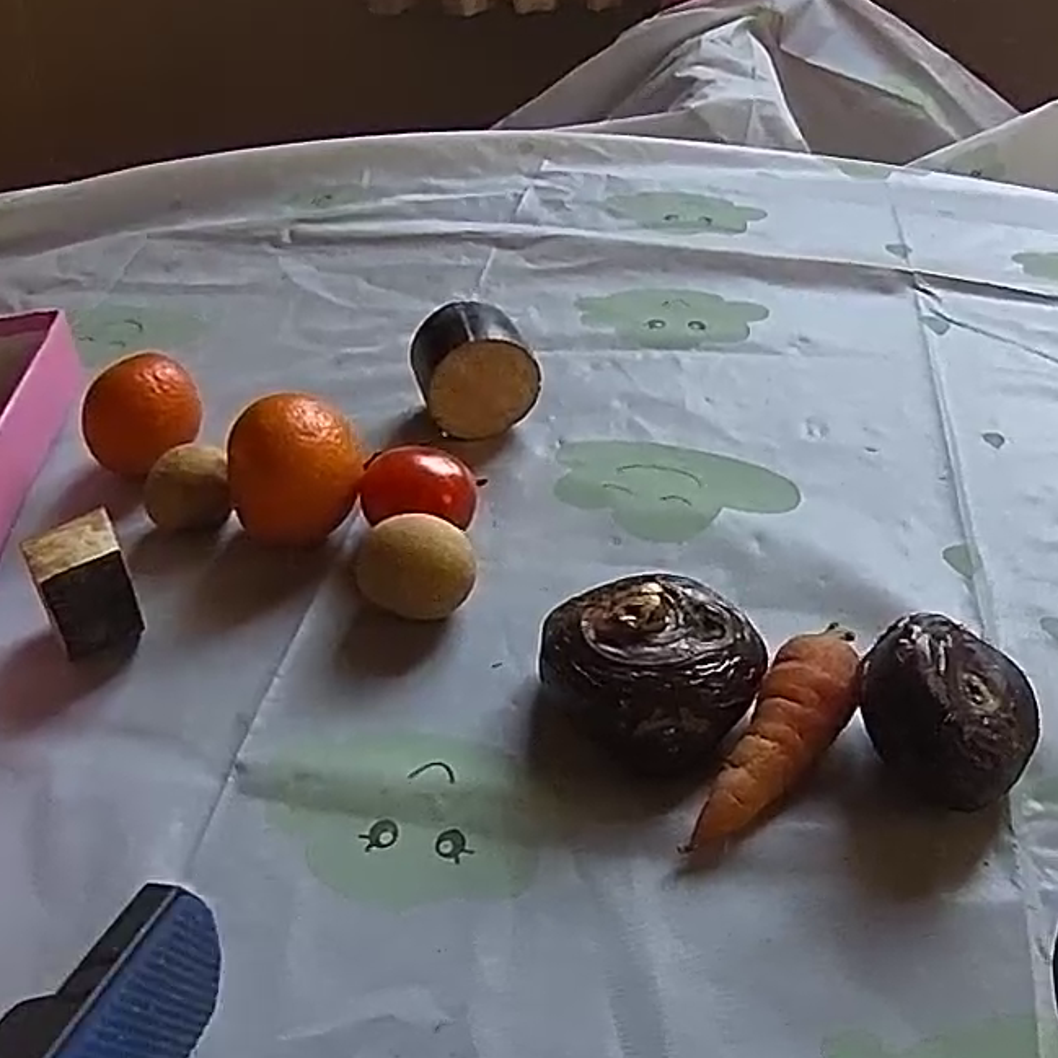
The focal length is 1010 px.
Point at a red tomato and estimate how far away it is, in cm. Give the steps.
Location: (411, 480)
Endpoints: (361, 483), (475, 487)
Size in the image = sqrt((475 - 361)^2 + (487 - 483)^2) = 114 px
Actual size ≈ 3.0 cm
Depth = focal length * actual size / size in the image = 1010 * 3.0 / 114 = 26.6 cm
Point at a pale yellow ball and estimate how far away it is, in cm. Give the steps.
Location: (411, 568)
Endpoints: (352, 567), (475, 567)
Size in the image = 475 - 352 = 123 px
Actual size ≈ 3.0 cm
Depth = focal length * actual size / size in the image = 1010 * 3.0 / 123 = 24.6 cm
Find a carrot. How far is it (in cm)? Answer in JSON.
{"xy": [809, 693], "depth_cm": 20.5}
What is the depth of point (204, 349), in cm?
34.1
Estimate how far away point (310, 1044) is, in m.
0.161
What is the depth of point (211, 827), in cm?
19.5
